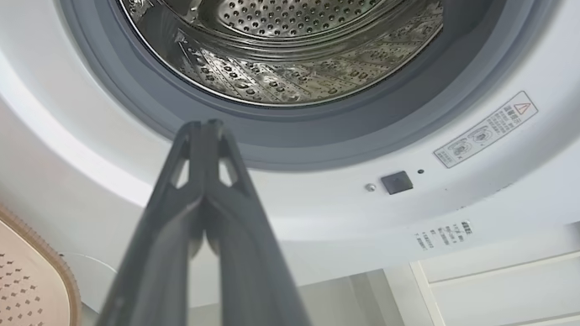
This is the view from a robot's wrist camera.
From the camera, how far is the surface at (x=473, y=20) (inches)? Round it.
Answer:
About 13 in
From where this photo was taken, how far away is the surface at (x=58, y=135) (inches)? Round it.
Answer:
About 14 in
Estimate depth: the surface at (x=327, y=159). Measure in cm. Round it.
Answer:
About 39 cm
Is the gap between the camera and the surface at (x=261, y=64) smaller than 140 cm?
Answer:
Yes
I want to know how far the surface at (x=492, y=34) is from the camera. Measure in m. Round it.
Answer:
About 0.30 m
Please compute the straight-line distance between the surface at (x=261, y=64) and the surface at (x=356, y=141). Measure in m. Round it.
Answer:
About 0.38 m
